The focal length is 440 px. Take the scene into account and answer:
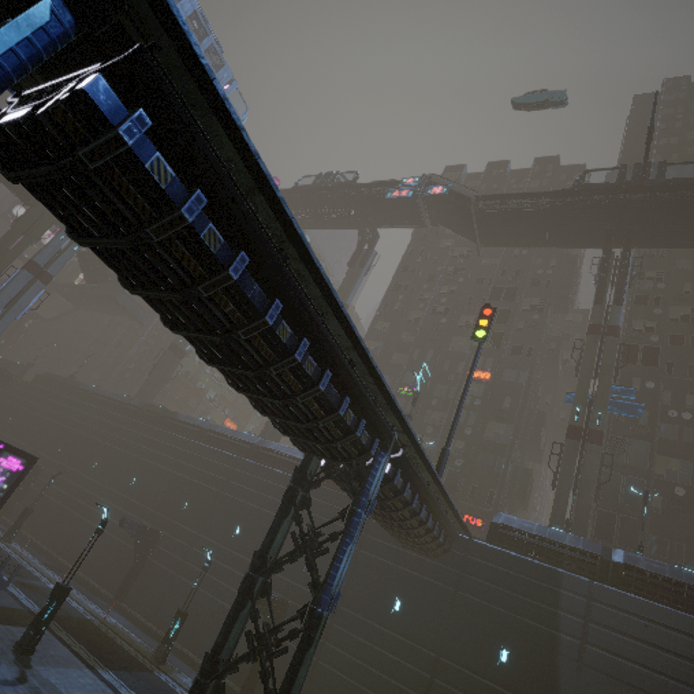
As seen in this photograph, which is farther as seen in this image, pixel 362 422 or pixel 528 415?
pixel 528 415

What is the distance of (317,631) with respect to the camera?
12423mm

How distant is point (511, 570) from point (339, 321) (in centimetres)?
1939

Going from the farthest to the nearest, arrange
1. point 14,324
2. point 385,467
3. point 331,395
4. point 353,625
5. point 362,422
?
1. point 14,324
2. point 353,625
3. point 385,467
4. point 362,422
5. point 331,395

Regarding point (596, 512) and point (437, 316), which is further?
point (437, 316)

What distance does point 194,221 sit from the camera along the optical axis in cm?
734

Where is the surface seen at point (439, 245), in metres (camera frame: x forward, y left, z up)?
(56.59, -11.83, 13.04)

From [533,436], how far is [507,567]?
2029 cm

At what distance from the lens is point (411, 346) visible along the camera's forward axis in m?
46.5

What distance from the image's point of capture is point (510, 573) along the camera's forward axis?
22.5 metres

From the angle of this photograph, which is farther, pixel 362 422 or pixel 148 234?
pixel 362 422

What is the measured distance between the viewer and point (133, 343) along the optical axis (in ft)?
223

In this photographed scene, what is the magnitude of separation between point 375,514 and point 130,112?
17466 millimetres

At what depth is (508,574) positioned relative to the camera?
2245 centimetres

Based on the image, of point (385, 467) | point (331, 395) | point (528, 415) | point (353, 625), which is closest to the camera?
point (331, 395)

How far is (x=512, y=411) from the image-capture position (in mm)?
39602

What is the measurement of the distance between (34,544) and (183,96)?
40.4 metres

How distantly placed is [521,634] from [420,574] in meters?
5.63

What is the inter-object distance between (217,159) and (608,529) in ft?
114

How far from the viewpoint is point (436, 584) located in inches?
921

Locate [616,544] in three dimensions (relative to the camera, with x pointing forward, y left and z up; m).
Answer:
(29.61, -18.49, -13.56)

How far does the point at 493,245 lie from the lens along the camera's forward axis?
41.0 m

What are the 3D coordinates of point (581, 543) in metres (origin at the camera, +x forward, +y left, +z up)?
(22.89, -12.41, -10.40)
